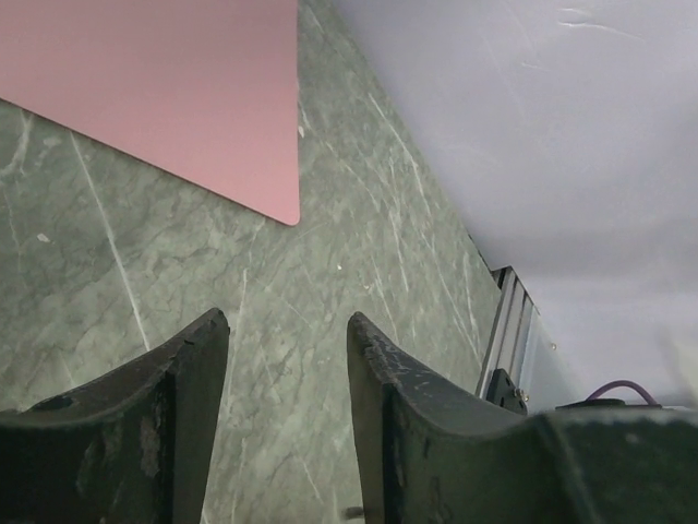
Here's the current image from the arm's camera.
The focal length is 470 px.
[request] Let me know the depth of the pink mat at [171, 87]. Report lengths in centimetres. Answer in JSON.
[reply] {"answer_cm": 30.4}
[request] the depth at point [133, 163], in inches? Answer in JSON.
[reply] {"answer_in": 10.5}
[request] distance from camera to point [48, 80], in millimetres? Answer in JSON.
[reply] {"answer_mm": 238}
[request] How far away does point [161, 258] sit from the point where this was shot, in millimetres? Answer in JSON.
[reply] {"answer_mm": 262}
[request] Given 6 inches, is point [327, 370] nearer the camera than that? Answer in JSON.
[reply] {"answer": false}
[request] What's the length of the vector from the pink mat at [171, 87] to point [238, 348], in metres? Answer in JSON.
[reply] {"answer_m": 0.178}
